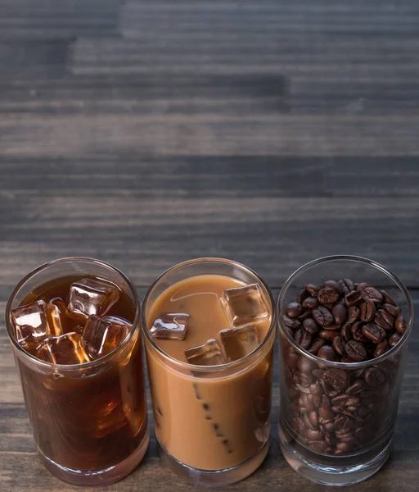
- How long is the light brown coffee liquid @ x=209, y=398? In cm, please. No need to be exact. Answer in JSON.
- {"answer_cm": 10}
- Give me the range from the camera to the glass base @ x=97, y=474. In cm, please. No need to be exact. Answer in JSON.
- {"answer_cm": 71}
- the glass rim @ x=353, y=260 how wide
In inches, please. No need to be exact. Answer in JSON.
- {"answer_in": 3}
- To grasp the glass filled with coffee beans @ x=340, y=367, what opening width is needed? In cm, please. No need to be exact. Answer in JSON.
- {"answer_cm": 6}
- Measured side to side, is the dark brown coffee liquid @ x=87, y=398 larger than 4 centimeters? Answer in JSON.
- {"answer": true}
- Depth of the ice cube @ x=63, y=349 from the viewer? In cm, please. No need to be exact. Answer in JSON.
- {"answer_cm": 66}
